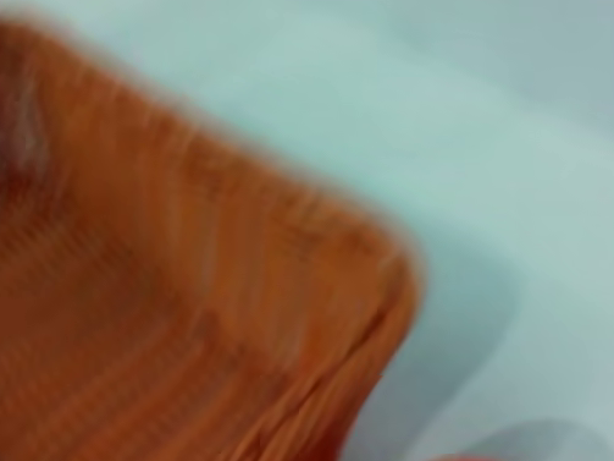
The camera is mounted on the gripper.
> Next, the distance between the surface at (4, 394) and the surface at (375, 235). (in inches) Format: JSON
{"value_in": 8.8}
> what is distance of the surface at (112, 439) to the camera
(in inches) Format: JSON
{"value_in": 14.9}
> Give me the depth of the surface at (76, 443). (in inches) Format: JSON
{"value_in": 14.9}
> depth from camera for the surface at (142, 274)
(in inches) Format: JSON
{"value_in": 17.4}
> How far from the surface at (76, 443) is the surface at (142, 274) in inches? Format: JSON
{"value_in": 4.2}
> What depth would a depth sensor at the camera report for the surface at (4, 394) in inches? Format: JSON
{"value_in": 15.6}
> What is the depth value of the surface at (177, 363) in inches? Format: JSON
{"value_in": 15.9}
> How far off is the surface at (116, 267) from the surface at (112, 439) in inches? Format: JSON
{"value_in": 4.3}
